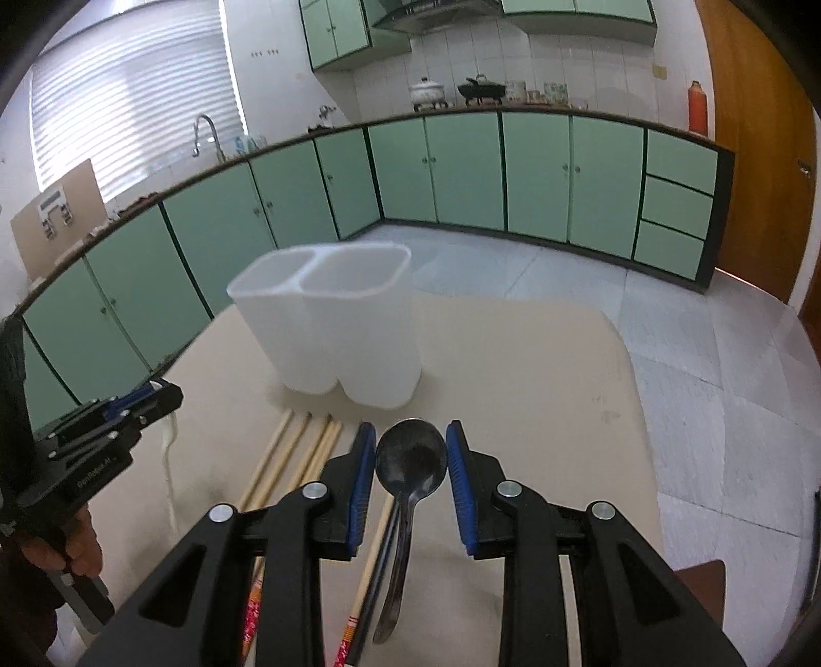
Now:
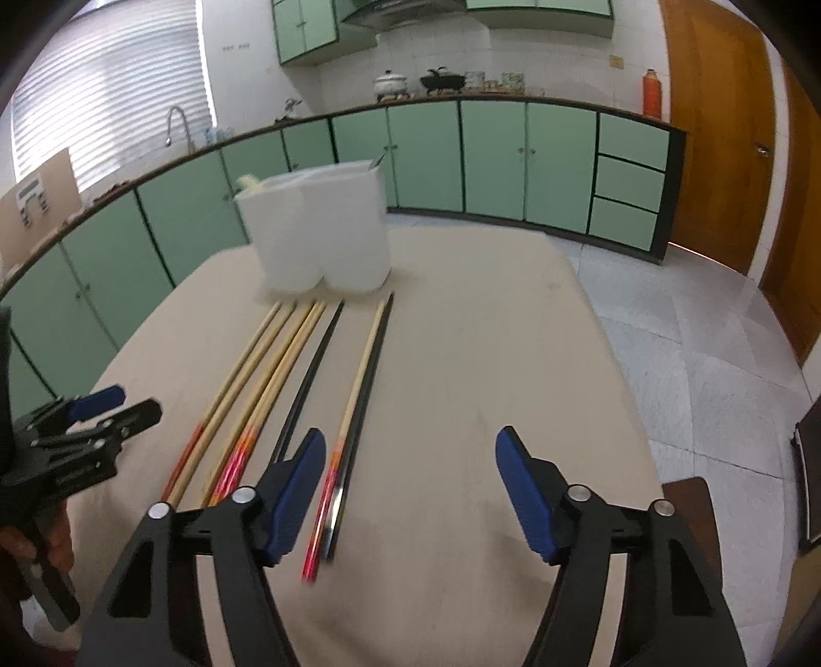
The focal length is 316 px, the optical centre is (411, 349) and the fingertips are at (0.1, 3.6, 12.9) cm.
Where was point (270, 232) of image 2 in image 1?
[274, 336]
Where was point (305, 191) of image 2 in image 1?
[309, 303]
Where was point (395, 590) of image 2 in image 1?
out of view
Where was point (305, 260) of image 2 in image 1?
[318, 368]
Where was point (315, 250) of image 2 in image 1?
[328, 362]
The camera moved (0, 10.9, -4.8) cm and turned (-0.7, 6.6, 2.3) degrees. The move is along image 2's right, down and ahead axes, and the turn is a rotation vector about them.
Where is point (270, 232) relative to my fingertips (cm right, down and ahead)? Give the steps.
In image 1: (274, 336)
Lens distortion: too large to triangulate
Depth by eye ≈ 27.9 cm
Right of the camera ≈ -14.2 cm
Down from the camera ≈ -11.7 cm
From the fingertips = (right, down, depth) - fingertips = (-14.2, -11.7, 27.9) - (0.1, 3.6, 12.9) = (-14.3, -15.3, 15.0) cm
If I closed now, would that point be between the fingertips? no
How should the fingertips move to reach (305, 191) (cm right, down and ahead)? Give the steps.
In image 1: (309, 303)
Lens distortion: too large to triangulate
Depth by eye ≈ 24.0 cm
Right of the camera ≈ -9.2 cm
Down from the camera ≈ -13.8 cm
From the fingertips = (right, down, depth) - fingertips = (-9.2, -13.8, 24.0) - (0.1, 3.6, 12.9) = (-9.3, -17.4, 11.1) cm
If I closed now, would that point be between the fingertips? no
